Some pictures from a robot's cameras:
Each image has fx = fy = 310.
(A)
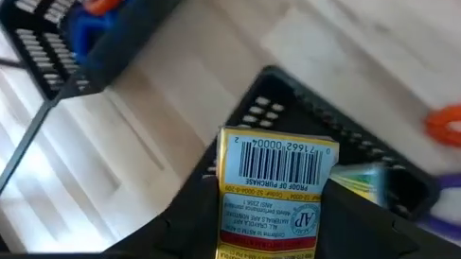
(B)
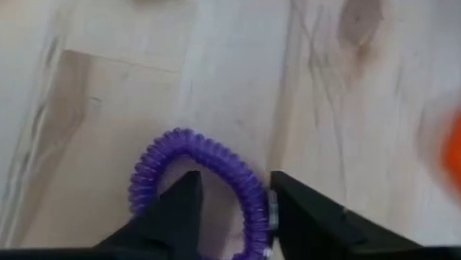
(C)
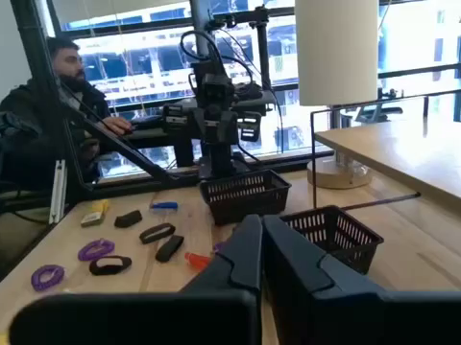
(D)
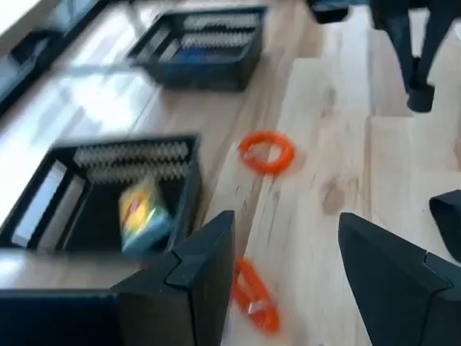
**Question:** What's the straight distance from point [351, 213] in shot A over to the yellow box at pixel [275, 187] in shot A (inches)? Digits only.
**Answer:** 0.9

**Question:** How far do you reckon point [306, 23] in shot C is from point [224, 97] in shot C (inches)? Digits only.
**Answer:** 8.7

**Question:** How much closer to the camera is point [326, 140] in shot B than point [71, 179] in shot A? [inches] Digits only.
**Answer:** 8.1

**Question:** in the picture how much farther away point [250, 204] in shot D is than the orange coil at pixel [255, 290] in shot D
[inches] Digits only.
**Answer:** 2.3

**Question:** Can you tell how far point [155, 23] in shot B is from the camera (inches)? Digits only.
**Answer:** 4.2

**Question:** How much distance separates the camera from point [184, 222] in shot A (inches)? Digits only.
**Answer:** 2.8

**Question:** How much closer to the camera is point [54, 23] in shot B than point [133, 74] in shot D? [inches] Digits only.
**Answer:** 14.4

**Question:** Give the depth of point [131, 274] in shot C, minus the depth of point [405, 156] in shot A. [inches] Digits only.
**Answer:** 8.9

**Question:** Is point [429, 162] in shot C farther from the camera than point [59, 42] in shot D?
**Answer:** No.

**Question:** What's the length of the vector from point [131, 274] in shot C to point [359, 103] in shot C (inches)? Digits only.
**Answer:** 20.2

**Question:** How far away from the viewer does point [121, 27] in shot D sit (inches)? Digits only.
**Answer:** 22.5

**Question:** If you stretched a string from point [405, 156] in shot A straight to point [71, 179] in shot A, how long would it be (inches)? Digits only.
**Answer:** 12.1

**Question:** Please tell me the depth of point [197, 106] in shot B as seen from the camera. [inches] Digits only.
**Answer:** 4.2

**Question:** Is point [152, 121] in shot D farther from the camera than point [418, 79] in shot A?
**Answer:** Yes.

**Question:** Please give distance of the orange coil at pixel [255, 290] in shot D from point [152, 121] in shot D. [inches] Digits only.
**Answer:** 9.7

